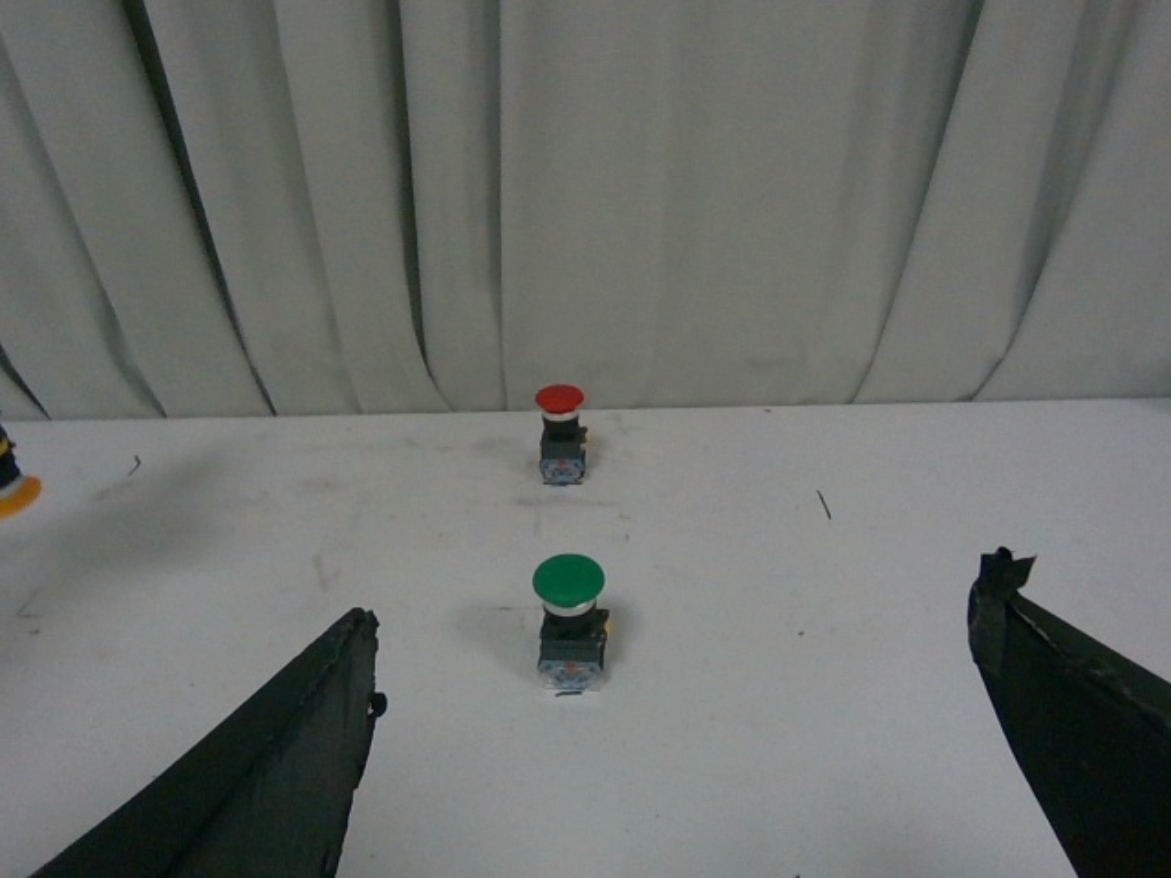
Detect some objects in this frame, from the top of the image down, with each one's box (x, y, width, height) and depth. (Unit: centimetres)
- gray curtain: [0, 0, 1171, 419]; 56.2 cm
- red push button: [534, 384, 50, 31]; 56.1 cm
- green push button: [532, 554, 72, 55]; 37.8 cm

